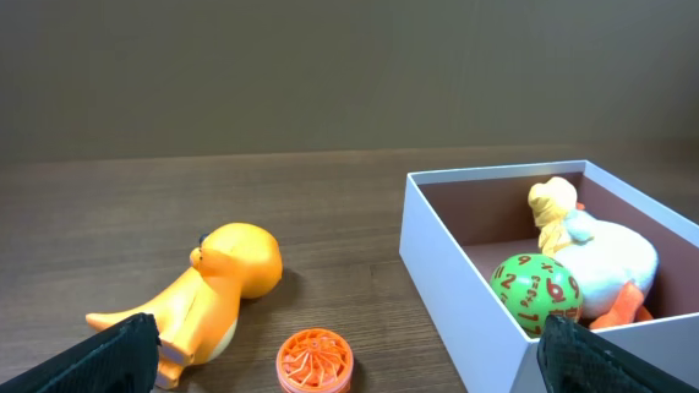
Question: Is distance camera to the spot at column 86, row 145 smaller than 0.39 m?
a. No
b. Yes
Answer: a.

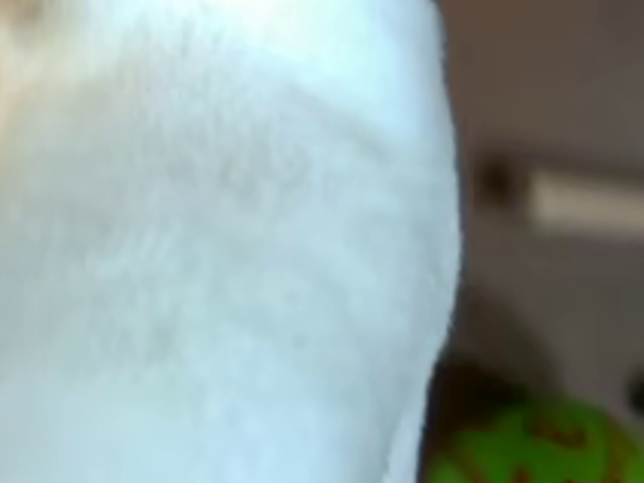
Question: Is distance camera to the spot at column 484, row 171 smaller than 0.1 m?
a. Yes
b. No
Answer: b.

